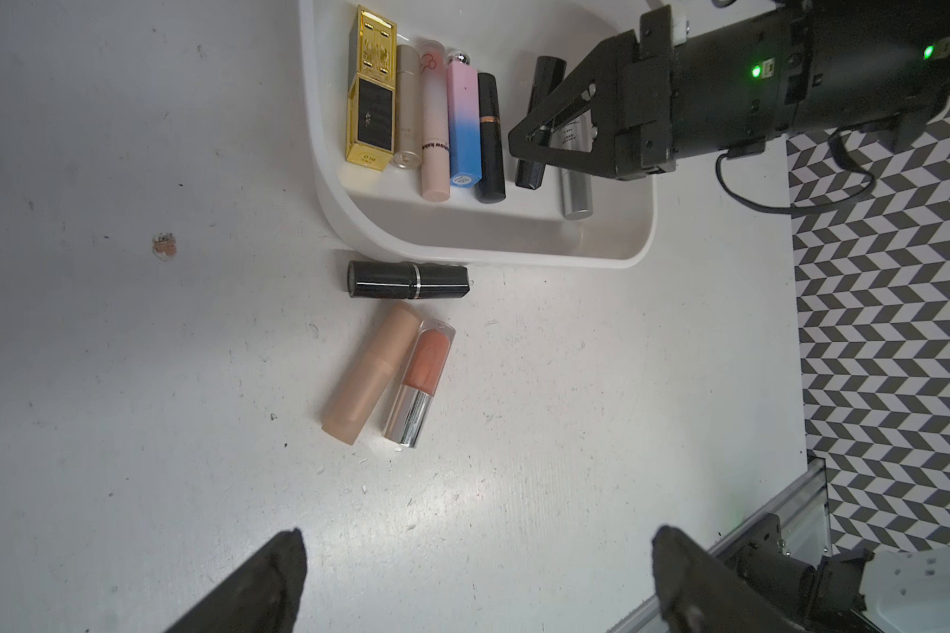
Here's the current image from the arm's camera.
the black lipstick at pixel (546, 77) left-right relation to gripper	Right.
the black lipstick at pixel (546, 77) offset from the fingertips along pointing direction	23.5 centimetres.
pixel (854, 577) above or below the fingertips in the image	Below.
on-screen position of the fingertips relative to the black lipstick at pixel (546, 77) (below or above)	Below.
